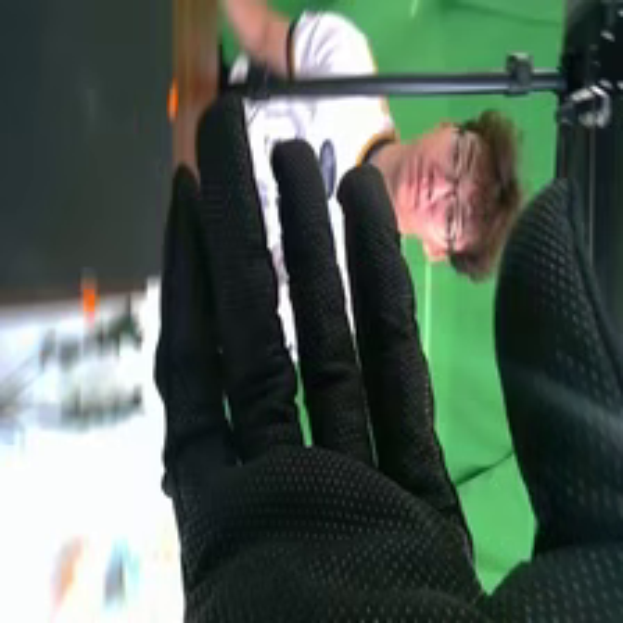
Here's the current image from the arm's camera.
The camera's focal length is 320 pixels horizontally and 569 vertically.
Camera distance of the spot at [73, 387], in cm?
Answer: About 23.1 cm.
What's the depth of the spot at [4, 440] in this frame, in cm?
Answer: About 18.6 cm.
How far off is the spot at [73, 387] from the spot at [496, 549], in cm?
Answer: About 133.5 cm.
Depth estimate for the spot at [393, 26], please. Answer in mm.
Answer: About 1075 mm.
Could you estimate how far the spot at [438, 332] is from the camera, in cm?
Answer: About 115.1 cm.
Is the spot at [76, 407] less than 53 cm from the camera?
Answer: Yes.
